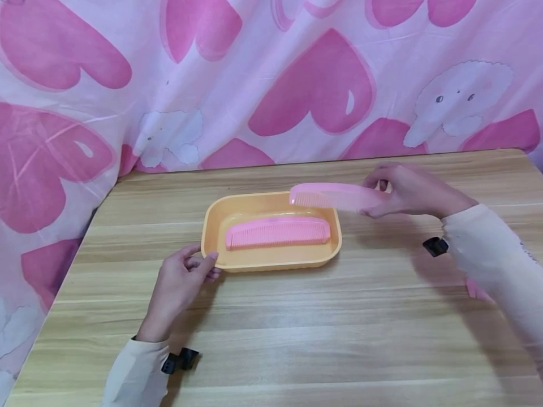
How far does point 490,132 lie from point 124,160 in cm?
83.7

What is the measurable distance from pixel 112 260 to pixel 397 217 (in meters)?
0.575

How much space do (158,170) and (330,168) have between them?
422mm

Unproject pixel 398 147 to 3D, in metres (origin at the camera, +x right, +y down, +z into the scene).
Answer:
(0.298, -0.145, 0.604)

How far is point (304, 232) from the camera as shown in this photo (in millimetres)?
490

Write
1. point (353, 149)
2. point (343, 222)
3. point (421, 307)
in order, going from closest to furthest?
point (421, 307) → point (343, 222) → point (353, 149)

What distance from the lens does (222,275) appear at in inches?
19.15

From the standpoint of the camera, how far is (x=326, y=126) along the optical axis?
55.6 cm

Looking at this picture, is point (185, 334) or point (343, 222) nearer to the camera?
point (185, 334)

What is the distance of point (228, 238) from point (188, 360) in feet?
0.705

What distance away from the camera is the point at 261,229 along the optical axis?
49.0 cm

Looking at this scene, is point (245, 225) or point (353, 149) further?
point (353, 149)

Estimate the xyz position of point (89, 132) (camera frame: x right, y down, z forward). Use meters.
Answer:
(-0.345, -0.149, 0.516)

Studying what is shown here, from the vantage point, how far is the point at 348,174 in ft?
2.014

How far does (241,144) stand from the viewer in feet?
1.925

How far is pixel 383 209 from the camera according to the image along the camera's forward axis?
1.271 feet

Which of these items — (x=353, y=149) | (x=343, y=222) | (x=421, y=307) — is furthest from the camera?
(x=353, y=149)

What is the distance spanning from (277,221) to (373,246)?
0.191 metres

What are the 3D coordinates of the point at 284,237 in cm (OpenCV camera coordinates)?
(2.5, 7.0, 49.2)

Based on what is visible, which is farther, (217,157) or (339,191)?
(217,157)

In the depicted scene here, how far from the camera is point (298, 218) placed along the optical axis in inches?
19.56

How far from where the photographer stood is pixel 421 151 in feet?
2.025

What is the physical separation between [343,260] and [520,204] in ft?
1.272
